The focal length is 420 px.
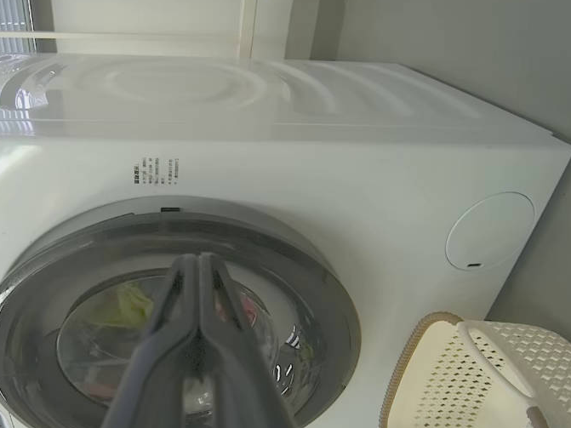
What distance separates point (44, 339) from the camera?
0.446m

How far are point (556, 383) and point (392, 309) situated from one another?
0.648ft

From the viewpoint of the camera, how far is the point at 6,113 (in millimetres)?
369

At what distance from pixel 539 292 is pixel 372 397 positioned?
0.917 feet

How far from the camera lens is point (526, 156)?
0.482 m

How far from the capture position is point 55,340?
0.454 meters

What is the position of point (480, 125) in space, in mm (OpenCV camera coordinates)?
(208, -98, 515)

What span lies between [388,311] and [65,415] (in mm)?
438

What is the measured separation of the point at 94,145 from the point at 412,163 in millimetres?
310

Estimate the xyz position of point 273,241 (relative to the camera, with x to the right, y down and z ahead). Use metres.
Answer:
(-0.013, 0.026, 0.406)

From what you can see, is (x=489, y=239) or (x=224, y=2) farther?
(x=224, y=2)

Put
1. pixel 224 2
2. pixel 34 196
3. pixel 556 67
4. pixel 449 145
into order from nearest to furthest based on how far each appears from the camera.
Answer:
pixel 34 196 < pixel 449 145 < pixel 556 67 < pixel 224 2

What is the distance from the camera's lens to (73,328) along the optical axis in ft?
1.518

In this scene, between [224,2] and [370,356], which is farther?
[224,2]

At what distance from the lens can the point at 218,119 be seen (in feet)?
1.385

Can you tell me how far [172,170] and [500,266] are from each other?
41.9 cm

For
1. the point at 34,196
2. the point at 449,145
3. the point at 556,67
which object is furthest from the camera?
the point at 556,67

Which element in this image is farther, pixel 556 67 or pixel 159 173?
pixel 556 67

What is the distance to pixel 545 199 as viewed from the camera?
1.727 feet

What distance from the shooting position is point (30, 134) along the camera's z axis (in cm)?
33.8

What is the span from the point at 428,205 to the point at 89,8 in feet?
2.992

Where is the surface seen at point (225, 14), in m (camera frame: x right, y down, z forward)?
(-0.148, -0.506, 1.039)

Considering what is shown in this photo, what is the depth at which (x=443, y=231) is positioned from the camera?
0.520 meters
